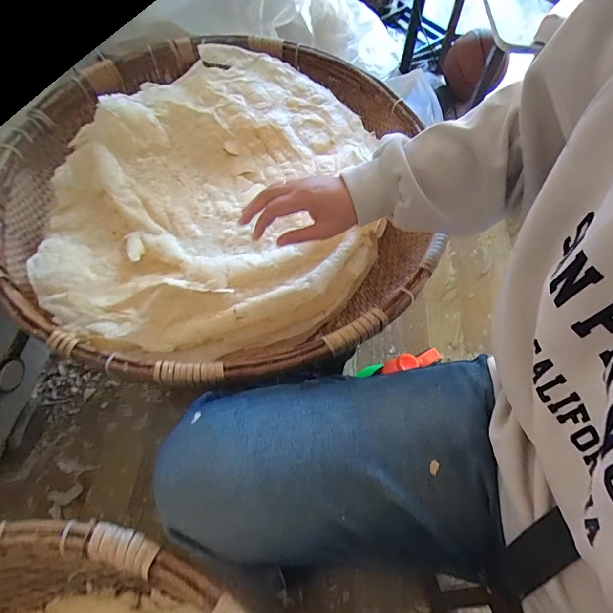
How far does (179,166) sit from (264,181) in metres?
0.148

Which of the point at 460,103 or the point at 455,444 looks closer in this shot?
the point at 455,444

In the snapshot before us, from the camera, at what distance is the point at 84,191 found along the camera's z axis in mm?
606

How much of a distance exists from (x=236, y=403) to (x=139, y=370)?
5.08 inches

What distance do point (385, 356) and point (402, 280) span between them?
338 mm

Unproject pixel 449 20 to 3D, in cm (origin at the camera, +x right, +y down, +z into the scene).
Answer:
(53.4, -106.9, 139.0)

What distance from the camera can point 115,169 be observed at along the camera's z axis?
60.8 cm

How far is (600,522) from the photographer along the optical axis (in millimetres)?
196

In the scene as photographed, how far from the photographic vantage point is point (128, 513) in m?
0.732

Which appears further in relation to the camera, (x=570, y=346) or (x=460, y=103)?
(x=460, y=103)

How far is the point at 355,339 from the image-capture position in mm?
444

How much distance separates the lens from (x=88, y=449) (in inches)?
30.55

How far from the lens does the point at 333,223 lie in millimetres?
440

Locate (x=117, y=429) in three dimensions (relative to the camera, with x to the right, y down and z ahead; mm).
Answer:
(-396, 258, 799)

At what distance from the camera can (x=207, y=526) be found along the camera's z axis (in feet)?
1.073

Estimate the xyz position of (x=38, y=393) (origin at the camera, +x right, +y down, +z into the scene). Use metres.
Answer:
(-0.574, 0.187, 0.815)

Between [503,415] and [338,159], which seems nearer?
[503,415]

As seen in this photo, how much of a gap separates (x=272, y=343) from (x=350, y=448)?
228 millimetres

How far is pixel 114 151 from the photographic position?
0.614 meters

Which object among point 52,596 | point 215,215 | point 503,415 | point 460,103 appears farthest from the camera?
point 460,103

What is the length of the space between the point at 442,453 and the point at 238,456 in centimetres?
19.3

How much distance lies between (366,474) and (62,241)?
0.541 m

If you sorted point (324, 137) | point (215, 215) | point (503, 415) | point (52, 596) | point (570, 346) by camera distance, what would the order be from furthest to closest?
point (324, 137) > point (215, 215) > point (52, 596) > point (503, 415) > point (570, 346)
